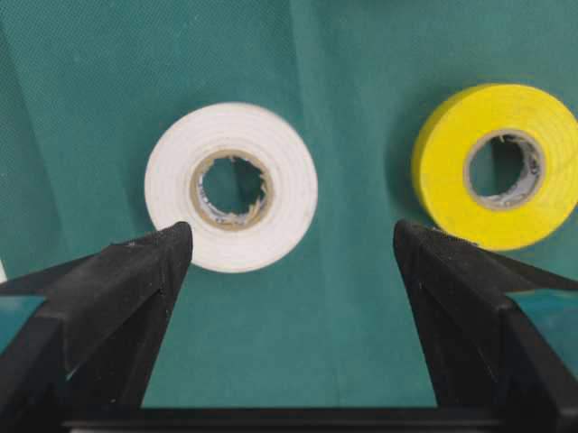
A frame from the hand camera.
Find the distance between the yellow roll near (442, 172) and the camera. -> around 25.4 cm
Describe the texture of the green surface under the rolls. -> Fine woven fabric texture
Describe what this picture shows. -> A white roll and a yellow roll of tape lie on a dark green cloth surface, with two black gripper fingers reaching in from the bottom.
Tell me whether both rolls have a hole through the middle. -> Yes, both do.
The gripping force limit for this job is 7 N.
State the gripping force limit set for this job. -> 7 N
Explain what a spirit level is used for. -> A spirit level is used to check whether a surface is perfectly horizontal or vertical.
